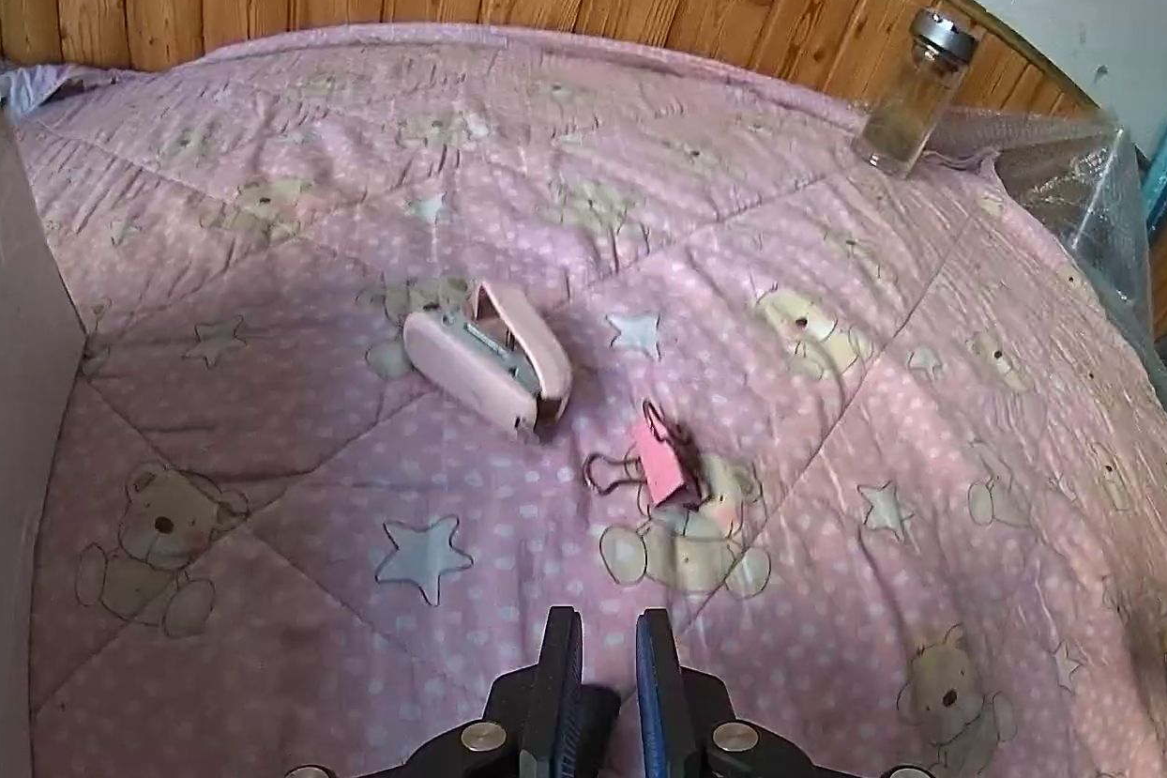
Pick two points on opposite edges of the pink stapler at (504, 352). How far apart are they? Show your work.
Physical size ~ 4.1 cm
Endpoints: (448, 393), (545, 324)
Apparent size = sqrt((545 - 448)**2 + (393 - 324)**2) = 119 px
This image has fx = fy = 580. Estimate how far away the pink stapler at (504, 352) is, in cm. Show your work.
Distance = focal length * physical size / apparent size = 580 * 4.1 / 119 = 20.0 cm
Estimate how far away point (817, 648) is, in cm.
17.4
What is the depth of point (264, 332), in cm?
19.1
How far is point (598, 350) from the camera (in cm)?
22.2
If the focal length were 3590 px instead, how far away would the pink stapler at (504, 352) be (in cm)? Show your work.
Distance = focal length * physical size / apparent size = 3590 * 4.1 / 119 = 123.7 cm
